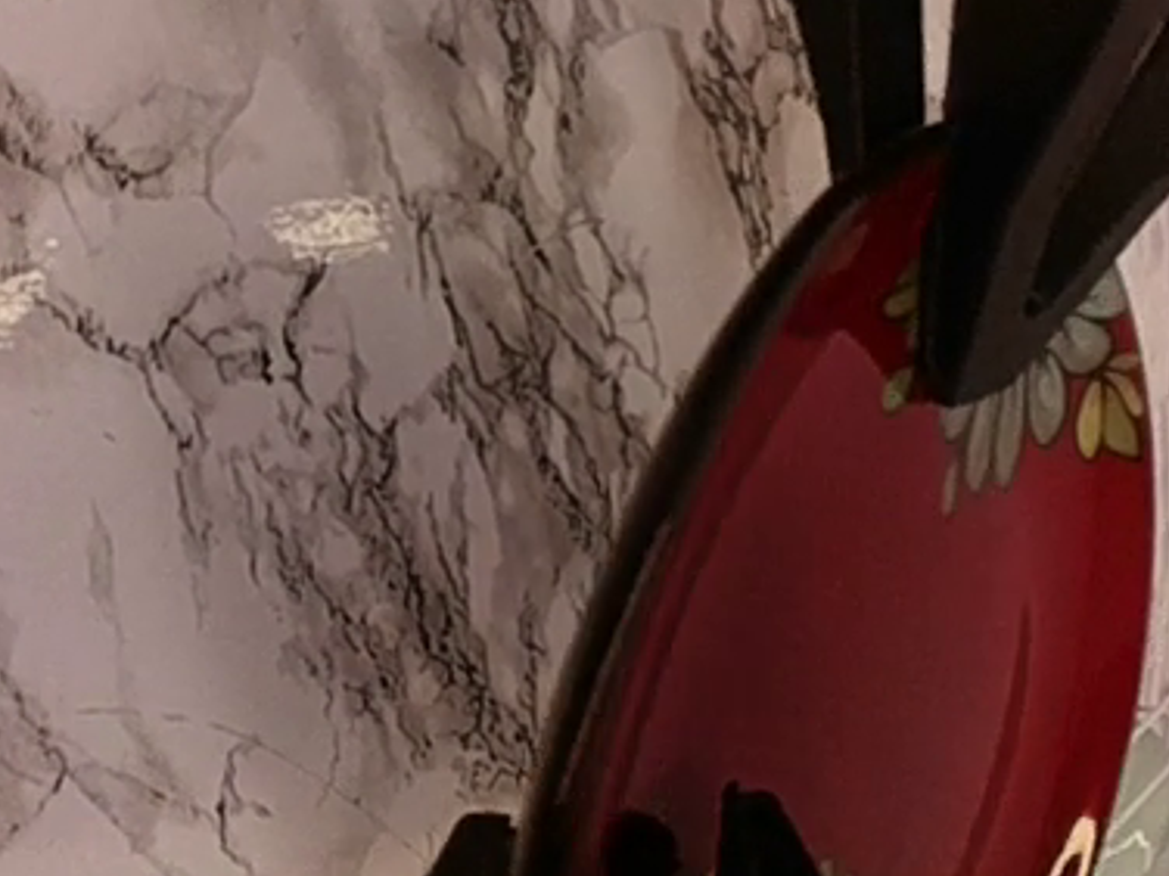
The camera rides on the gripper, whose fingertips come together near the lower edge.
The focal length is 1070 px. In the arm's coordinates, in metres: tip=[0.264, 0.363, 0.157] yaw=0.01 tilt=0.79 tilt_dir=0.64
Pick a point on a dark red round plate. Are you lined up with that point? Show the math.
Dark red round plate: at (965, 725)
Going straight down, the gripper lands at: (158, 555)
Error right in the image ≈ 0.083 m
Error up in the image ≈ -0.016 m
Image right, in the arm's axes = (cos(yaw), sin(yaw)) = (cos(0.01), sin(0.01)) = (1.000, 0.010)
Image up, in the arm's axes = (-sin(yaw), cos(yaw)) = (-0.010, 1.000)
Move = error right * image right + error up * image up = 0.083 * (1.000, 0.010) + (-0.016) * (-0.010, 1.000) = (0.083, -0.015) m
Goal = tip + move = (0.264, 0.363) + (0.083, -0.015) = (0.347, 0.348) m
Length of the move = sqrt(0.083^2 + (-0.015)^2) = 0.084 m
Lined up (within 0.02 m)? 0.084 >= 0.02, so no
